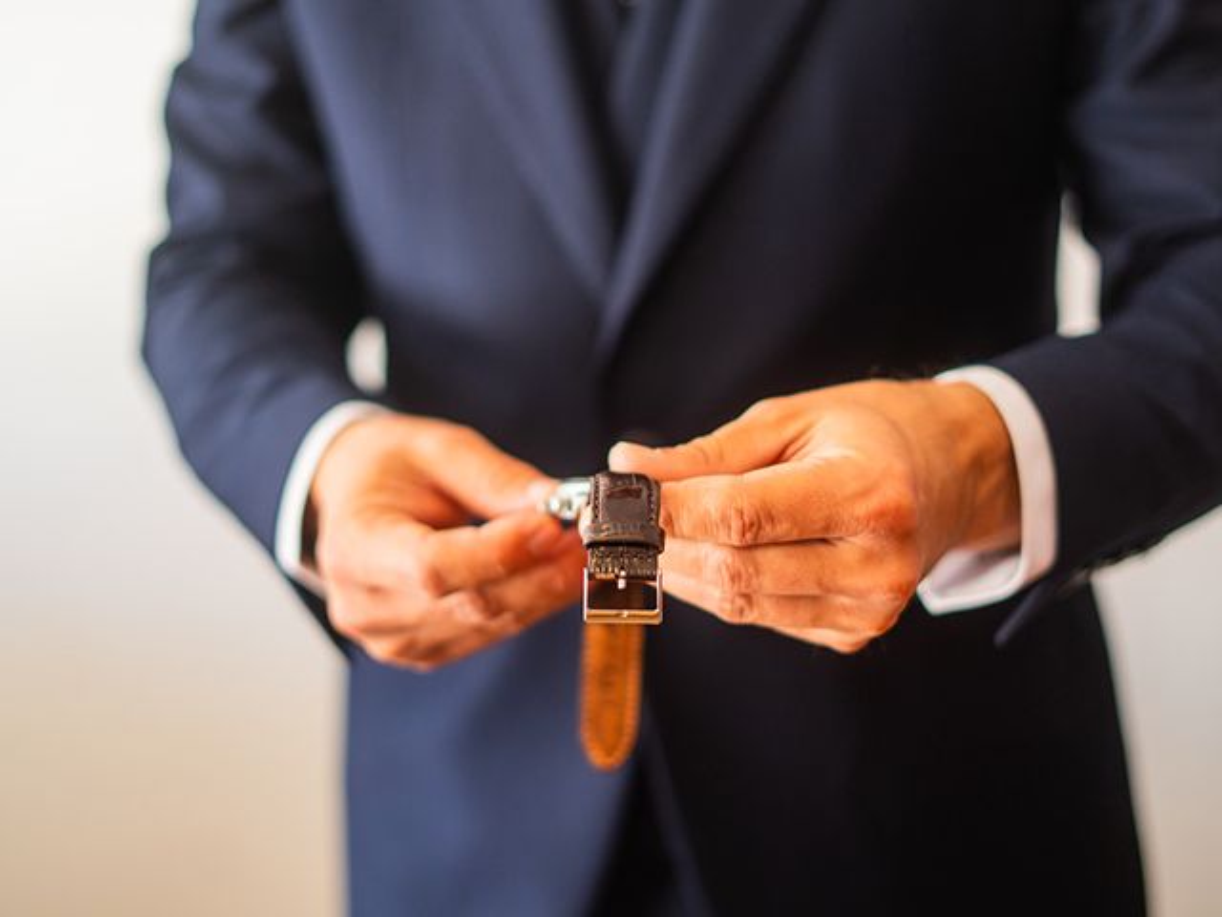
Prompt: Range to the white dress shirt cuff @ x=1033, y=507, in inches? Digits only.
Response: 21.7

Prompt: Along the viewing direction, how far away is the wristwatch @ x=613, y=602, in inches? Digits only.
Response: 18.6

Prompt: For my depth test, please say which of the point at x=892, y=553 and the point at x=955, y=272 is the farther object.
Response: point at x=955, y=272

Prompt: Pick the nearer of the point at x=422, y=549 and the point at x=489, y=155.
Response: point at x=422, y=549

